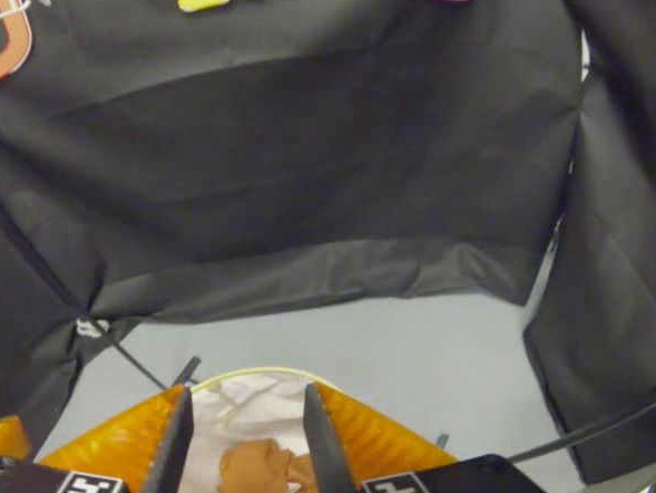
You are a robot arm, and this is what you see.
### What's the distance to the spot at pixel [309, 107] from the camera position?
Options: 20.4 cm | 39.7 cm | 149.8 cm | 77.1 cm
77.1 cm

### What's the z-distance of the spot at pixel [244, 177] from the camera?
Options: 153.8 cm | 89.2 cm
89.2 cm

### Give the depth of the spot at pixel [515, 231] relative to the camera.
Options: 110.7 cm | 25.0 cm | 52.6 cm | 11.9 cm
110.7 cm

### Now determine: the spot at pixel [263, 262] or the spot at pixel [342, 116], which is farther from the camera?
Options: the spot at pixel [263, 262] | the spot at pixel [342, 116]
the spot at pixel [263, 262]

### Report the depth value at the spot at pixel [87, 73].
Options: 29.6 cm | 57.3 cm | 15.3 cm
57.3 cm

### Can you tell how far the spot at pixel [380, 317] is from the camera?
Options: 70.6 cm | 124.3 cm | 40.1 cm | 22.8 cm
124.3 cm

